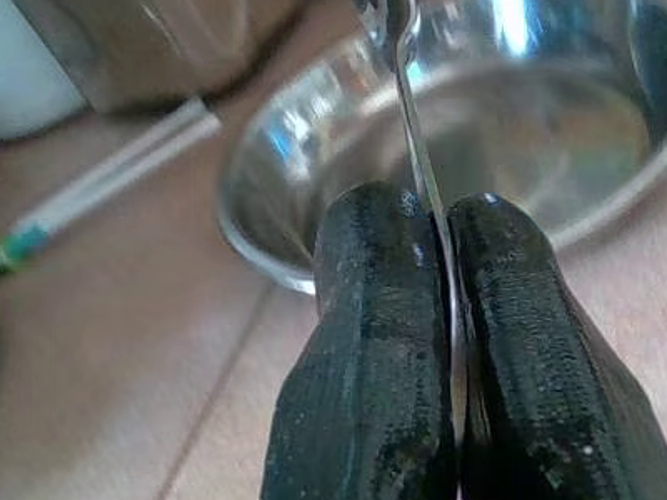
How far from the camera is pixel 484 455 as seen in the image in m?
0.063

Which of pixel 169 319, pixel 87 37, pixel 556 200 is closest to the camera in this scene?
pixel 556 200

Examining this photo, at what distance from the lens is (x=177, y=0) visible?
316mm

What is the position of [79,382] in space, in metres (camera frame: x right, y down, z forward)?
(-0.089, 0.046, 0.249)

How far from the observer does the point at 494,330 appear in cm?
6.6

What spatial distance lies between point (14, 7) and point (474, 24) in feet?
0.858

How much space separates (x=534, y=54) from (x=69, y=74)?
9.83 inches

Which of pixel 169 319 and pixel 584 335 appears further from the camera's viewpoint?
pixel 169 319

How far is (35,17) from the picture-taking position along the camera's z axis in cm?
34.5

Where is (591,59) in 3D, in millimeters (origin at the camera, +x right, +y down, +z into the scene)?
(92, -68, 230)

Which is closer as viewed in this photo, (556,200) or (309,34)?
(556,200)

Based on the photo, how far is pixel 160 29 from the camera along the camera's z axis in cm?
32.2

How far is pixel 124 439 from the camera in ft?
0.723

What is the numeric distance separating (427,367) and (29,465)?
0.680 ft

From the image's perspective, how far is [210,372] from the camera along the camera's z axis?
0.224m

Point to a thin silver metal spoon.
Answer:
(394, 42)

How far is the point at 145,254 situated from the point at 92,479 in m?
0.100

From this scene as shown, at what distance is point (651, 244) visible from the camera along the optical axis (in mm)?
184
